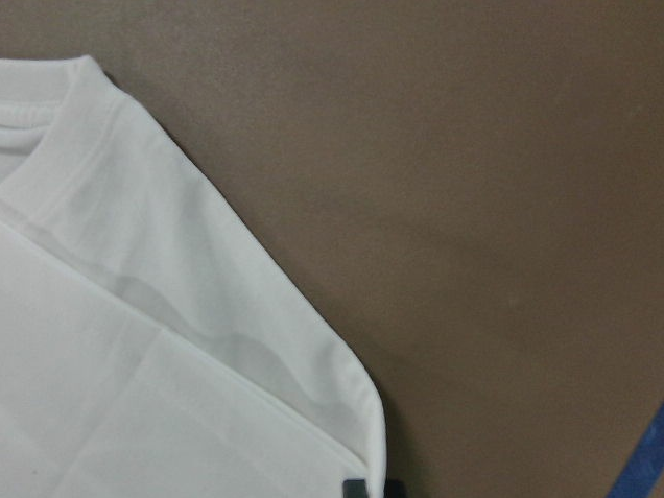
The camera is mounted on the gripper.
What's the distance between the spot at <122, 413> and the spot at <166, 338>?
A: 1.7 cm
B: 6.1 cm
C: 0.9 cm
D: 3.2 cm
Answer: D
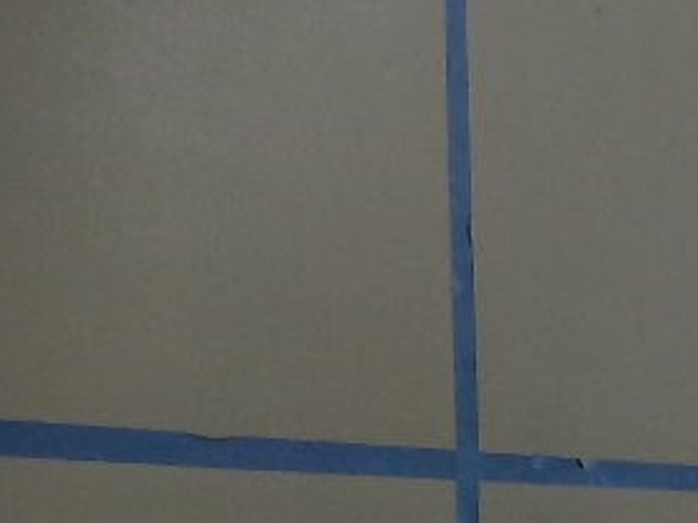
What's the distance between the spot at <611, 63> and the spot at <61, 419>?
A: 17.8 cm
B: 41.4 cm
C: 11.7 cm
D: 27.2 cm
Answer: D
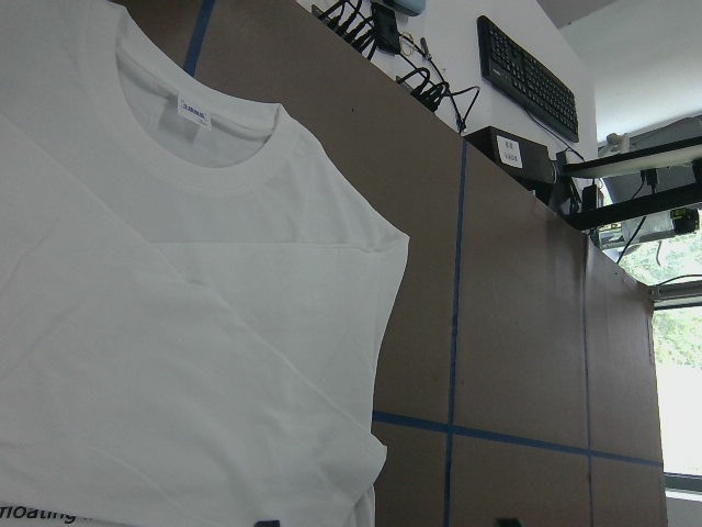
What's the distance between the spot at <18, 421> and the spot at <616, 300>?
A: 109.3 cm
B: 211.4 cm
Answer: A
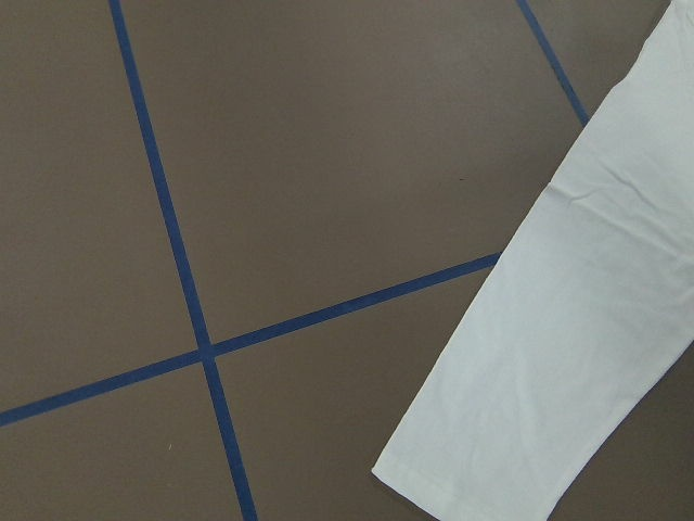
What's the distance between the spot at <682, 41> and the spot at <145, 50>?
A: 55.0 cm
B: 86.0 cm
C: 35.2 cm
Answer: A
